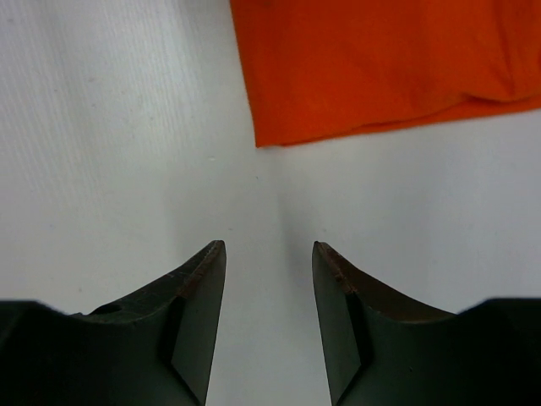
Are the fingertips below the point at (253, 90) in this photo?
Yes.

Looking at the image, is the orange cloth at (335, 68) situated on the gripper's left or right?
Right.

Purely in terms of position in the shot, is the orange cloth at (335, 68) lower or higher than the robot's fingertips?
Higher.

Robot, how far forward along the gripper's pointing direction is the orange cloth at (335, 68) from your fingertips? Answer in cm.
12.6cm.

